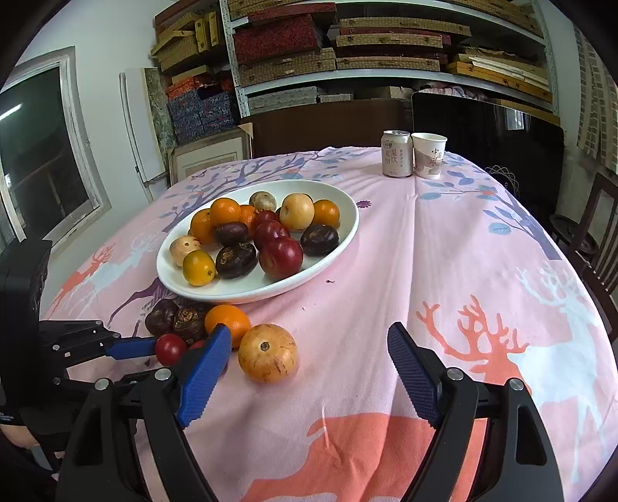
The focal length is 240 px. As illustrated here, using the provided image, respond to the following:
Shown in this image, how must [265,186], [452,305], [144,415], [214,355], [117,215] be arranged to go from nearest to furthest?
[144,415] → [214,355] → [452,305] → [265,186] → [117,215]

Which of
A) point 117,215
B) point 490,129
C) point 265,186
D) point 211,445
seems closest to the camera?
point 211,445

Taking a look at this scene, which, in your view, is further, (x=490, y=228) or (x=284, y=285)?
(x=490, y=228)

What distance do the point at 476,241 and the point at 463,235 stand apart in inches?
0.73

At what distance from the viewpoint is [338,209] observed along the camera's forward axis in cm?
29.8

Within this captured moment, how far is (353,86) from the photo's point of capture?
104.6 cm

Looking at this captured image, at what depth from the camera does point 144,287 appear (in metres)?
0.268

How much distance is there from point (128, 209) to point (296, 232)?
142.9 cm

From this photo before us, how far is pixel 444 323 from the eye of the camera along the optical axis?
16.7cm

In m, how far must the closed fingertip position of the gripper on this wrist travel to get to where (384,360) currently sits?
0.065

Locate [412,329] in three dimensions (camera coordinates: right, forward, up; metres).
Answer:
(0.080, 0.170, -0.052)

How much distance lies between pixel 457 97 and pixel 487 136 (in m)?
0.239

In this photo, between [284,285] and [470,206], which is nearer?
[284,285]

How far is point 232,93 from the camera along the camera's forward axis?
1.125 meters

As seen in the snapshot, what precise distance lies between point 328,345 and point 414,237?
16.9cm

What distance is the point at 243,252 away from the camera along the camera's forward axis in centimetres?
24.3

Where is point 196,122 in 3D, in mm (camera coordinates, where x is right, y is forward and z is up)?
(-776, 1268, 951)

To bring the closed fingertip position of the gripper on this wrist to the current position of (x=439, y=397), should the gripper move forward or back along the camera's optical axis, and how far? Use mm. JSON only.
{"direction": "back", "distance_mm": 70}

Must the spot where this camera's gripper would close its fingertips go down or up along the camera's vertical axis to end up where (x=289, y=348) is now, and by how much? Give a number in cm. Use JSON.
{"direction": "down", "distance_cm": 2.1}

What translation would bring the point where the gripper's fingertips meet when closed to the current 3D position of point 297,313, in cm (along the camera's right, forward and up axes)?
(-1.2, 7.5, -0.7)

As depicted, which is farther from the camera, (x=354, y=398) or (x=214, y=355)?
(x=354, y=398)

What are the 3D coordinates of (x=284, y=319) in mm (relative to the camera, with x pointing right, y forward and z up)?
(-22, 202, -48)

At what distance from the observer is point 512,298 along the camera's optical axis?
0.165 meters

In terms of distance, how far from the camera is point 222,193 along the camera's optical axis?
0.480m

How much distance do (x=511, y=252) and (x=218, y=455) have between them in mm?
339

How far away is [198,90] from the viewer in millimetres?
1145

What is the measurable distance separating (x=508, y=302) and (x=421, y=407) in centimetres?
17.6
